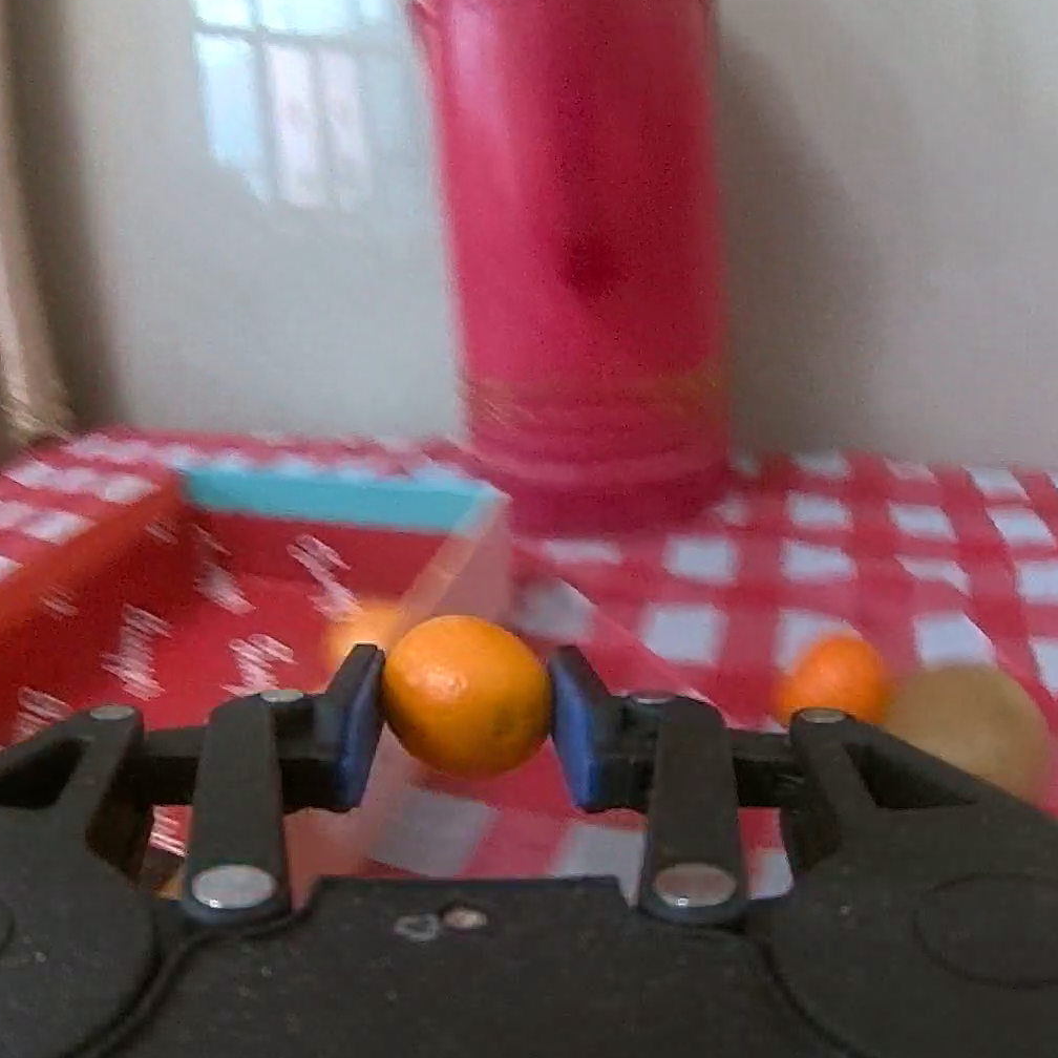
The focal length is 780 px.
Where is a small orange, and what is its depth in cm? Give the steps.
Position in the image: (466, 692)
Edge pixels: (467, 616), (467, 776)
Size in pixels = 776 - 616 = 160 px
Physical size ≈ 2.6 cm
Distance = focal length · physical size / size in pixels = 780 · 2.6 / 160 = 12.7 cm
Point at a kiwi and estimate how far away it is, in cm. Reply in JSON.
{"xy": [979, 720], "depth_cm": 16.7}
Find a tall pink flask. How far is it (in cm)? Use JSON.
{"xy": [559, 9], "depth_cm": 26.8}
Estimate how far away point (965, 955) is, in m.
0.042
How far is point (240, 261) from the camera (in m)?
0.578
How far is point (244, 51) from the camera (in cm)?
51.2
